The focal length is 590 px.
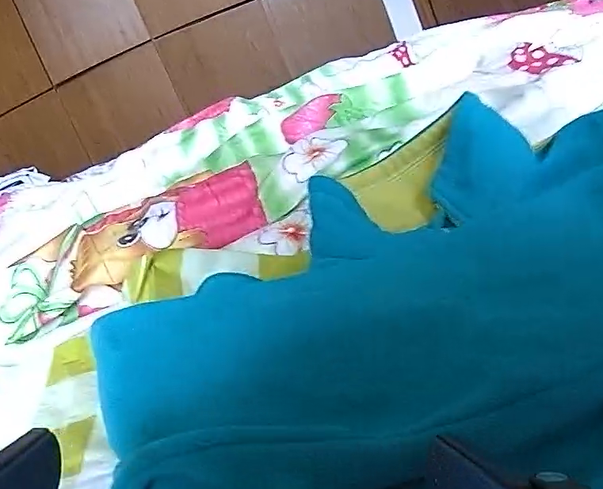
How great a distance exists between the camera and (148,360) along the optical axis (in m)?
0.253

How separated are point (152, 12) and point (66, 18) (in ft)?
1.070

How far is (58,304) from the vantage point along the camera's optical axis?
49.3 centimetres

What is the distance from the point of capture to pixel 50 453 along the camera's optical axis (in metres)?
0.127

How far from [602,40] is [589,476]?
0.476 m

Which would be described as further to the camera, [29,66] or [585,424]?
[29,66]

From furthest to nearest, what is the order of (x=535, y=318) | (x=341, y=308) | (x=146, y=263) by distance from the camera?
1. (x=146, y=263)
2. (x=341, y=308)
3. (x=535, y=318)

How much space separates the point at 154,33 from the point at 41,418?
193.1 cm

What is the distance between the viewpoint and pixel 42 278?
0.519m

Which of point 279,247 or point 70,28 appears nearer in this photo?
point 279,247

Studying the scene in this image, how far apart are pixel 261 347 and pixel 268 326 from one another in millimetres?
15

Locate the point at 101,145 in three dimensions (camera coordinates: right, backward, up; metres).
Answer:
(-0.753, -2.158, 0.388)

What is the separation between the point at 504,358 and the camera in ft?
0.679

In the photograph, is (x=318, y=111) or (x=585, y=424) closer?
(x=585, y=424)

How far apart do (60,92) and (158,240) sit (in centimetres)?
183.8

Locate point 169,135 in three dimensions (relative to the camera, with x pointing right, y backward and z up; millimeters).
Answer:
(-194, -866, 166)

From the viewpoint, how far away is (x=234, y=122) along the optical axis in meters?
0.831

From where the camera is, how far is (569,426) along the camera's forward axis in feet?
0.620

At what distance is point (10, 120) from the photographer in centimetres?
207.8

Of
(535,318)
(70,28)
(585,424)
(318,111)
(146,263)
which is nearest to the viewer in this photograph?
(585,424)

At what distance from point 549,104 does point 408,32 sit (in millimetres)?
2374

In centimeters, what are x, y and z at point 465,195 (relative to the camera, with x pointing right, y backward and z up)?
(10.3, -36.3, 3.2)

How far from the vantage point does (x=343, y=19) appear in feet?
6.917
